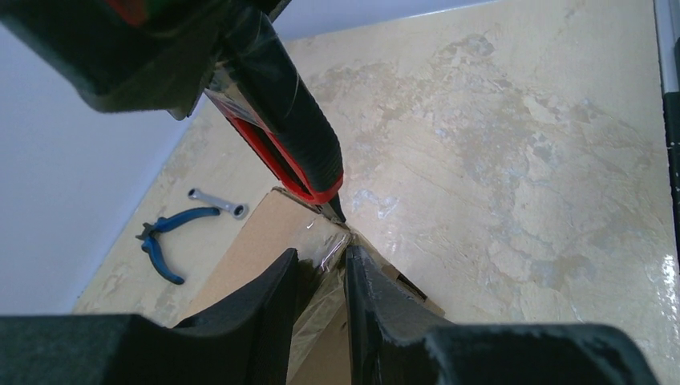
Is the spot at (507, 114) at a shallower depth than the spot at (645, 176)?
Answer: no
Distance of the spot at (247, 349) from the lens (inches)?
Answer: From where the picture was taken, the spot at (247, 349) is about 2.6 inches away.
camera distance: the spot at (348, 184) less than the spot at (239, 305)?
Answer: no
Between the spot at (507, 114) and the spot at (239, 305), what's the distance (inches)?
Answer: The vector from the spot at (507, 114) to the spot at (239, 305) has a length of 15.3 inches.
In this picture, how far from the camera is the spot at (543, 143) (inches)?
Answer: The spot at (543, 143) lies at roughly 13.9 inches from the camera.
Find the distance between the spot at (554, 242) and the camera. [inches]
Answer: From the lens, the spot at (554, 242) is about 11.8 inches away.
how far apart the spot at (554, 242) and the spot at (645, 176)
[inches]
Answer: Going straight from the spot at (554, 242) to the spot at (645, 176) covers 3.9 inches.
